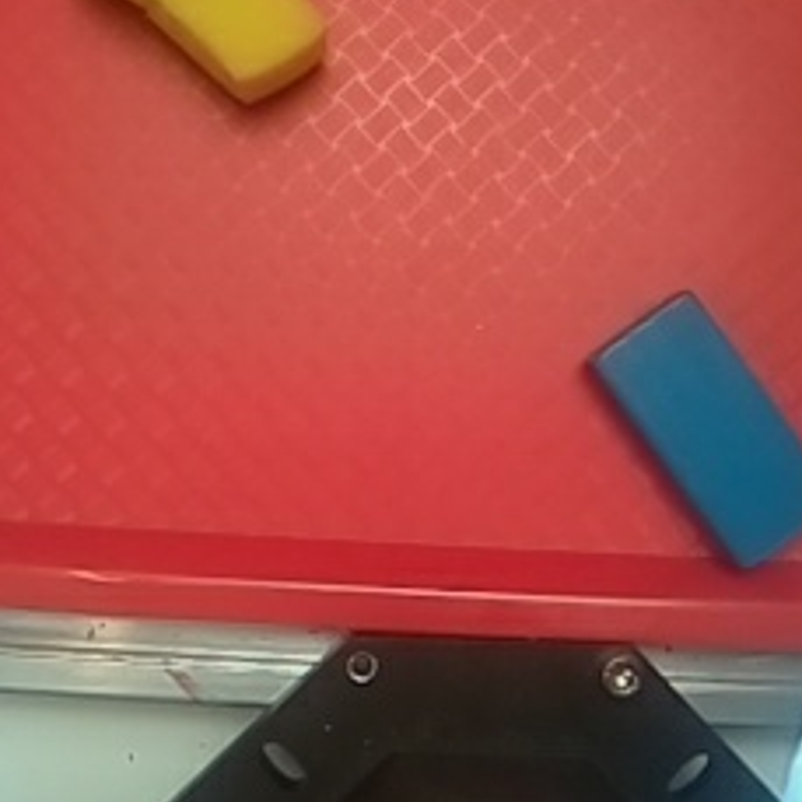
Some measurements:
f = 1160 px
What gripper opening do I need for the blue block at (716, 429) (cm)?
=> 3.1
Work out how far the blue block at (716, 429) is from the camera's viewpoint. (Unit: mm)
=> 270
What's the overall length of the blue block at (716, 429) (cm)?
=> 6.3
